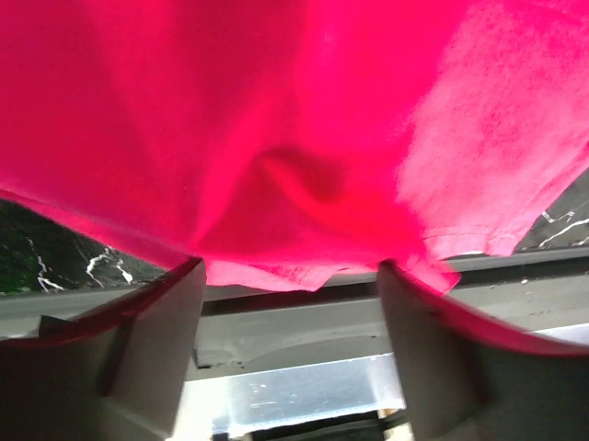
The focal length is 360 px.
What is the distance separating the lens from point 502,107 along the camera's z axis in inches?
4.05

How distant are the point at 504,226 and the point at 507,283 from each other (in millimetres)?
103

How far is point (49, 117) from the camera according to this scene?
0.258 ft

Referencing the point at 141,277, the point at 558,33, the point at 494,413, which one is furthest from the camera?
the point at 141,277

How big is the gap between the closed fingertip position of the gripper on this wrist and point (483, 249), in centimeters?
9.2

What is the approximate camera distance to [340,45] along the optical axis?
3.09 inches

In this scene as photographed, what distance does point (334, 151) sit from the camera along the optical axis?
10.4 centimetres

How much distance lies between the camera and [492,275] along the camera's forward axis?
0.225 meters

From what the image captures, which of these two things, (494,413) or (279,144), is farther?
(279,144)

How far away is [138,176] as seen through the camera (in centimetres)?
9.1

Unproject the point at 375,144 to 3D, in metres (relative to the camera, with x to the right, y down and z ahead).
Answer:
(0.023, -0.023, 0.105)

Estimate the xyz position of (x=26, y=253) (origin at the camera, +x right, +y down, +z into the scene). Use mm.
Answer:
(-96, 10, 127)

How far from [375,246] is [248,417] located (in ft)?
1.485

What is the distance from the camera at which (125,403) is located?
80mm

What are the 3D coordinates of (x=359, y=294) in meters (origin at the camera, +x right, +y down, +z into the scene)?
(0.037, 0.042, 0.211)

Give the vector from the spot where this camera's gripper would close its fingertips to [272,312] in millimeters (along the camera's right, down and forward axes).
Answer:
(-11, 32, 57)

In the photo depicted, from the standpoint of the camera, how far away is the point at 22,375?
51 mm

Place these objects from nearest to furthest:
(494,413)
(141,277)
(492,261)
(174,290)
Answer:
(494,413) → (174,290) → (141,277) → (492,261)

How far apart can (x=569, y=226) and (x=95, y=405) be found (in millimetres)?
215

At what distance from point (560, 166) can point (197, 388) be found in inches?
12.05

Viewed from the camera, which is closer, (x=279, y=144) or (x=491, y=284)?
(x=279, y=144)

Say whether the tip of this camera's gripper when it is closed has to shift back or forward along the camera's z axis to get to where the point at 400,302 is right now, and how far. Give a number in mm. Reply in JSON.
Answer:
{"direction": "back", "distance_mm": 33}

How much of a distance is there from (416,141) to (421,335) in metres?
0.057

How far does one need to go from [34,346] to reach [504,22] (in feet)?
0.374

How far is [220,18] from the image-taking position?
0.227 feet

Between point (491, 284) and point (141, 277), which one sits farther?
point (491, 284)

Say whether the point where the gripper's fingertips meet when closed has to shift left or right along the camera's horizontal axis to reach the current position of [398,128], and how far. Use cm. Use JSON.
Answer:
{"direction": "right", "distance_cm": 3.1}
